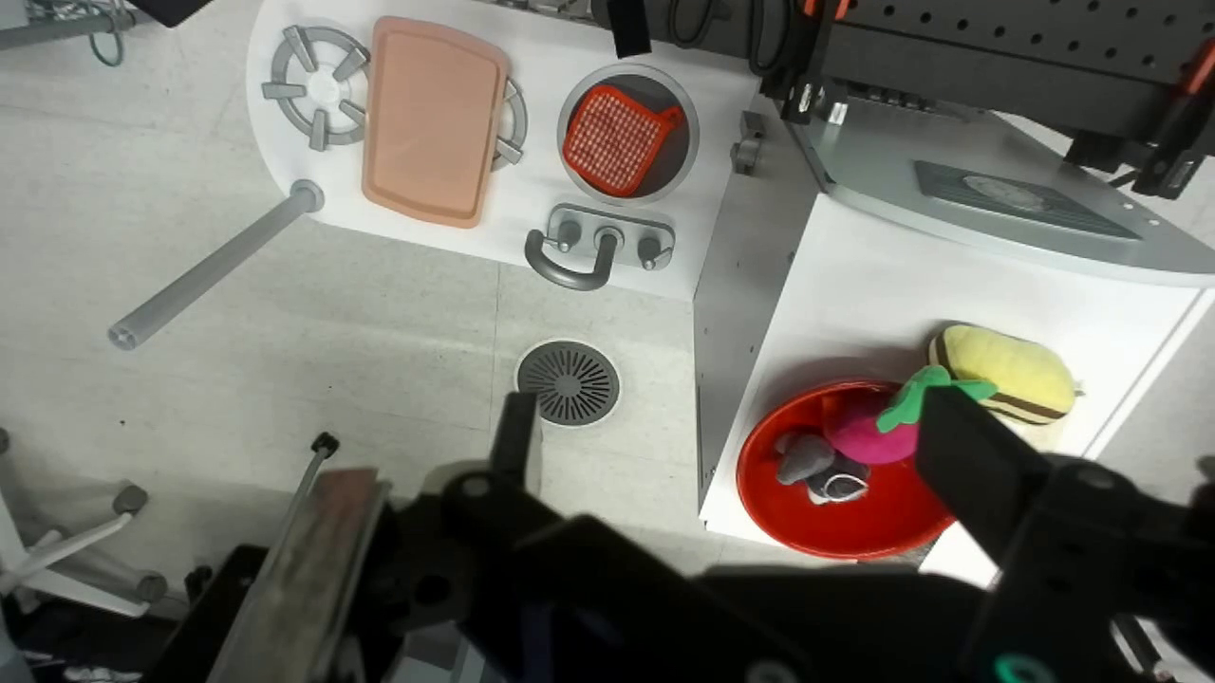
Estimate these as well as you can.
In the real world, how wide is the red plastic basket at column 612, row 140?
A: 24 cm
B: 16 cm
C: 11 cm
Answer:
C
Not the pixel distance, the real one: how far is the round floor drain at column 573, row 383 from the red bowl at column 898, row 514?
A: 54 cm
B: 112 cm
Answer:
B
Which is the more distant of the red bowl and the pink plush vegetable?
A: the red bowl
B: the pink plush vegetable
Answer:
A
